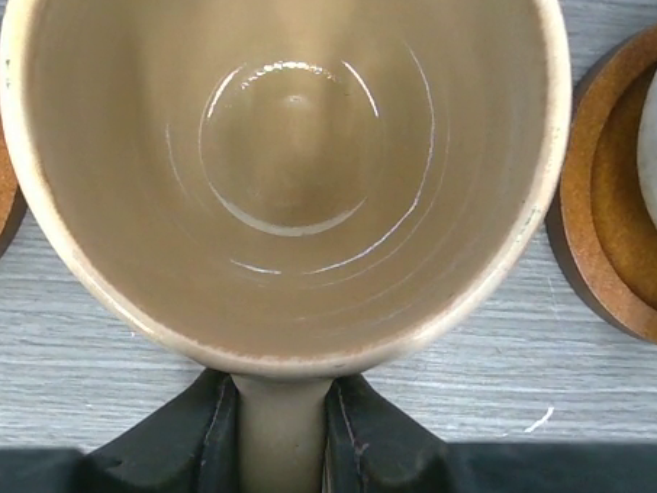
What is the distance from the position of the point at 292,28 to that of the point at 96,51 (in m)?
0.053

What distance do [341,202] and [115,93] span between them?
0.213 ft

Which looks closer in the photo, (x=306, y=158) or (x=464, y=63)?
(x=464, y=63)

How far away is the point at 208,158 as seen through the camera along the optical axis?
14.8cm

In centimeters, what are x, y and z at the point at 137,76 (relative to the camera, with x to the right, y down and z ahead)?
(-4.0, -3.5, 11.8)

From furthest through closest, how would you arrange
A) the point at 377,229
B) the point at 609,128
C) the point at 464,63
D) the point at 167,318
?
the point at 609,128 > the point at 377,229 > the point at 464,63 > the point at 167,318

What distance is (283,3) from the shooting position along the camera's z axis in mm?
133

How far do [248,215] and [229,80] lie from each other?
0.114 ft

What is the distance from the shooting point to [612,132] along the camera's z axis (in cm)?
18.3

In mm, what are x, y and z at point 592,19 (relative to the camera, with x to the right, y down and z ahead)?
(84, -72, 192)

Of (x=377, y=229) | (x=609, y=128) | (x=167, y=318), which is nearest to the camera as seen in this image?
(x=167, y=318)

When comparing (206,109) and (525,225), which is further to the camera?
(206,109)

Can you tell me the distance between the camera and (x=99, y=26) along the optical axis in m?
0.101

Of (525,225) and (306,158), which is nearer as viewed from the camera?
(525,225)

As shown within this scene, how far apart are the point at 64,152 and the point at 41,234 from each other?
9.4cm

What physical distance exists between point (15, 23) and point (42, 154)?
0.063 ft

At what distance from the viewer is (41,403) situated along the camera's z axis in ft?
0.573

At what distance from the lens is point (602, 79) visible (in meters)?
0.181

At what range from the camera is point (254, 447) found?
4.15 inches

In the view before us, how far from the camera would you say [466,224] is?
0.352ft

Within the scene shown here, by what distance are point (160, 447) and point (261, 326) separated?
0.101 ft

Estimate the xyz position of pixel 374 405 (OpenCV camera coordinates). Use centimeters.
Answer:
(0.8, 2.8, 9.8)

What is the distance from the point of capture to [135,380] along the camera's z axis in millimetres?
178
